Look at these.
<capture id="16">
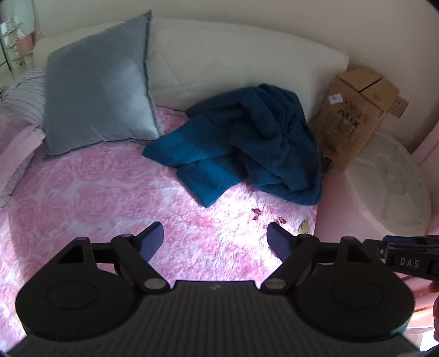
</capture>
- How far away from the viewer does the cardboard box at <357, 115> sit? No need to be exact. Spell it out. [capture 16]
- thirty-seven centimetres
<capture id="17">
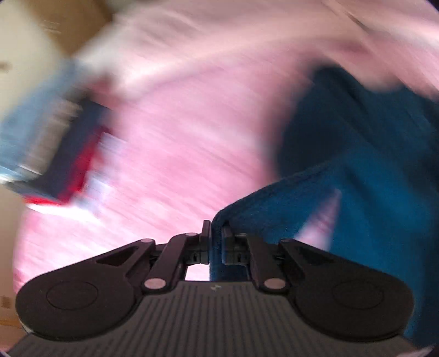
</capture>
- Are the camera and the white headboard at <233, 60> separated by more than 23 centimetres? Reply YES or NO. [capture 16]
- YES
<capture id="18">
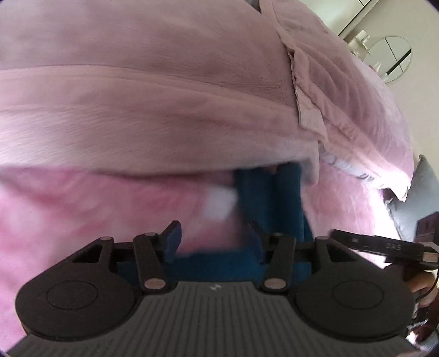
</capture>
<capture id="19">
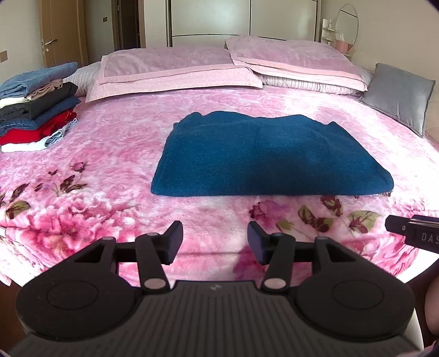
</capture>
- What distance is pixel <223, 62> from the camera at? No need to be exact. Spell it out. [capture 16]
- forty-eight centimetres
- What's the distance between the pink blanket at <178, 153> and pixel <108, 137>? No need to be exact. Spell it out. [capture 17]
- nineteen centimetres
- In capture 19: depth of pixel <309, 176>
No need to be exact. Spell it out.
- thirty-two centimetres
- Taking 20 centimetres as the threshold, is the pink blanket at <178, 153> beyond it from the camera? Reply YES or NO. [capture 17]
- YES
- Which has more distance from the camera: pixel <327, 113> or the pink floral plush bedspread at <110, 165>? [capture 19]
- pixel <327, 113>
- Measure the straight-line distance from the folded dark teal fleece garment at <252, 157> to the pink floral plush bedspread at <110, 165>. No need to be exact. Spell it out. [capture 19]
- twenty-nine centimetres
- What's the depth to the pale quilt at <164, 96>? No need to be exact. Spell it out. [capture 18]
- thirteen centimetres
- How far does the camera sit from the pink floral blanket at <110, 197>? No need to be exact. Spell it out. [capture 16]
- forty-five centimetres
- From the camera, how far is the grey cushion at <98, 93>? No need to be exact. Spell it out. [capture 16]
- forty-four centimetres
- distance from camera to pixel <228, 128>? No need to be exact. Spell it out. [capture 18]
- sixteen centimetres
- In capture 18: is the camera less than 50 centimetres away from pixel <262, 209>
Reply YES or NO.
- YES
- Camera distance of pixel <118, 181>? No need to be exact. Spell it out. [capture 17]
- thirty-eight centimetres
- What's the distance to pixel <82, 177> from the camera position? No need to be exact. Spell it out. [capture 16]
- forty-eight centimetres
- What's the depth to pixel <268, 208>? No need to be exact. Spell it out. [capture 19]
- thirty centimetres
